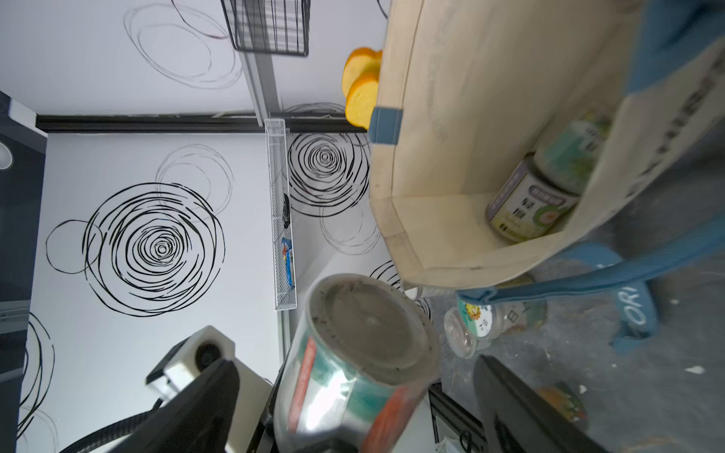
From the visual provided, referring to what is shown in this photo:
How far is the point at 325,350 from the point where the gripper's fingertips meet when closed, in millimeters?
27

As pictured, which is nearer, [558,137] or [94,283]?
[558,137]

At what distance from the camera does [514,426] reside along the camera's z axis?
0.073 metres

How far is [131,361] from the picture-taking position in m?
0.589

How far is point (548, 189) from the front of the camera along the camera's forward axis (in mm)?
271

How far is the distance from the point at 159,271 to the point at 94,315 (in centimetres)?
15.7

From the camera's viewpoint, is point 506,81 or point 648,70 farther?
point 506,81

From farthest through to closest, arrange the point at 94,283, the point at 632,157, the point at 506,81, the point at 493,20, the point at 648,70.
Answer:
the point at 94,283, the point at 506,81, the point at 493,20, the point at 632,157, the point at 648,70

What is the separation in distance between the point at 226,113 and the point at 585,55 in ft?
2.482

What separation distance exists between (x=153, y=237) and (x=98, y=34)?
0.399 metres

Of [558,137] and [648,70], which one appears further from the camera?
[558,137]

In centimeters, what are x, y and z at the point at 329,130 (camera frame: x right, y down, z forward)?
(-7.9, -27.2, 77.3)

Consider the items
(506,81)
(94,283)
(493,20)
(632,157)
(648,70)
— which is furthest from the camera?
(94,283)

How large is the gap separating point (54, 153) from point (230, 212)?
0.442m

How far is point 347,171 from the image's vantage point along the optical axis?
0.773 metres

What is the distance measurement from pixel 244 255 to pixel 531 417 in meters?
0.694

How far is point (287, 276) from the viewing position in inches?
23.82

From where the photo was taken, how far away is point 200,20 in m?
0.458

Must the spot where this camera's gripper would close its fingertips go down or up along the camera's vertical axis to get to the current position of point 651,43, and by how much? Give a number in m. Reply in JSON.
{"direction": "up", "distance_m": 0.105}

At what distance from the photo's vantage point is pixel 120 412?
0.570 metres

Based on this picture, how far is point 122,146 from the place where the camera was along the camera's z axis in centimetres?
66.6

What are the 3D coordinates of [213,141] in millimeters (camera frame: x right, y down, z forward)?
(-398, -221, 712)

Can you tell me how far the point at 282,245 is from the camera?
0.622 metres

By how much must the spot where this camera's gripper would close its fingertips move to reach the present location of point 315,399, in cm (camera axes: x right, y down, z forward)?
(-2.0, 3.0, 3.0)

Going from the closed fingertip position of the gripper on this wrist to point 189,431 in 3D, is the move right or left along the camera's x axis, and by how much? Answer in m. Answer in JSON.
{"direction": "left", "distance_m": 0.046}

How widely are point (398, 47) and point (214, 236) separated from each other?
61.4 cm

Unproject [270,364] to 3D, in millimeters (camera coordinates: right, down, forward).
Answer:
(-212, 325, 637)
